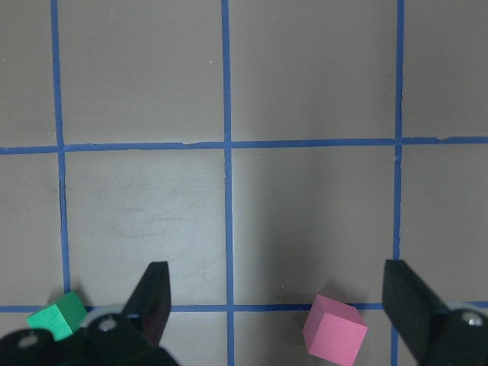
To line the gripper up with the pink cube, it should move 91 millimeters right and 211 millimeters down.
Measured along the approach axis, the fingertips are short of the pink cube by 265 millimeters.
